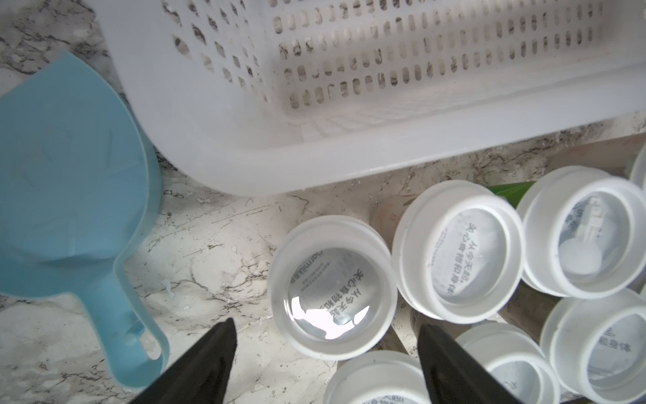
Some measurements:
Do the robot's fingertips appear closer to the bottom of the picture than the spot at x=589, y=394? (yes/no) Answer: No.
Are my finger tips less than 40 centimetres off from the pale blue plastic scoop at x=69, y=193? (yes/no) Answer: Yes.
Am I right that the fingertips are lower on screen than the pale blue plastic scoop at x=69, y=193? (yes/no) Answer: Yes.
